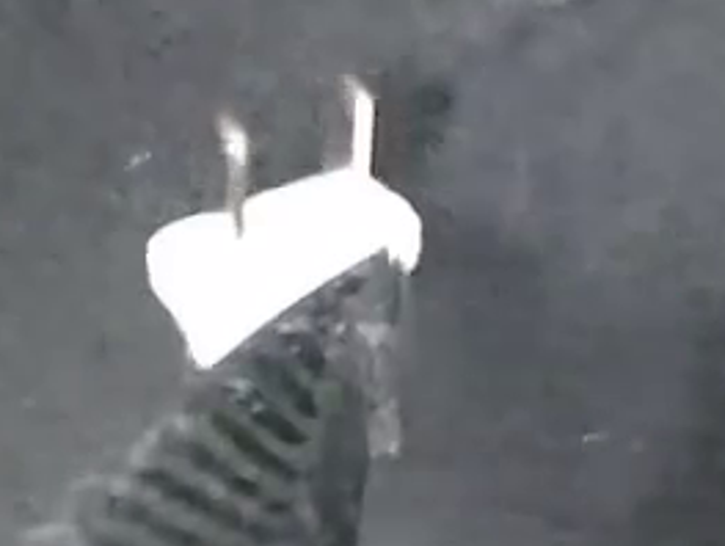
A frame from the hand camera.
How far is the loose two-prong plug at (x=282, y=252) from me, looking through this camera? Tell me briefly.
Answer:
The camera is 13.2 centimeters from the loose two-prong plug at (x=282, y=252).
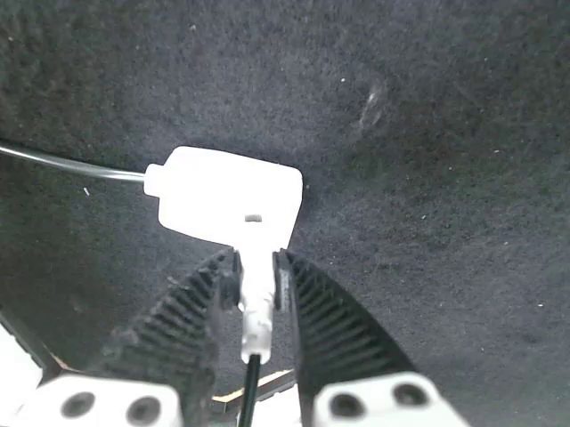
How far is the white plug at (x=227, y=198) from me, looking through this camera? Tell me briefly.
Answer:
The camera is 14.0 centimeters from the white plug at (x=227, y=198).
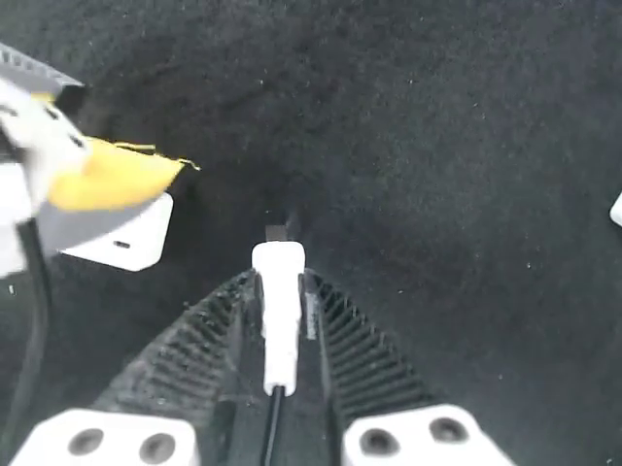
How far is the white two-prong plug at (x=278, y=290) from me, looking through this camera? Tell me briefly.
Answer:
The camera is 12.7 centimeters from the white two-prong plug at (x=278, y=290).
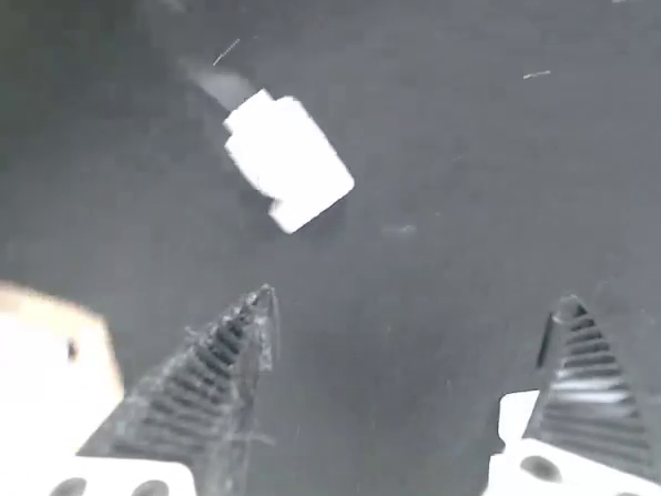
How far is the white plug at (x=290, y=160) from me, looking through this camera? Tell me briefly.
Answer:
The camera is 22.3 centimeters from the white plug at (x=290, y=160).
